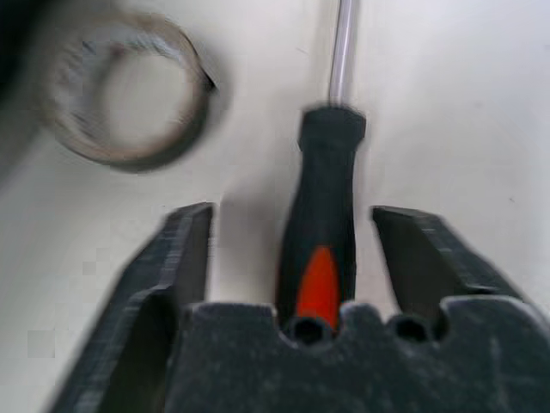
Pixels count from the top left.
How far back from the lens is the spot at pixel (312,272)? 4.0 inches
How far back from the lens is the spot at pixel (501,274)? 2.6 inches
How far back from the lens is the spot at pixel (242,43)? 4.9 inches
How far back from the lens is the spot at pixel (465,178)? 4.6 inches
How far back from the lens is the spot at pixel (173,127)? 4.5 inches
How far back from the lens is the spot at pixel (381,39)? 4.9 inches
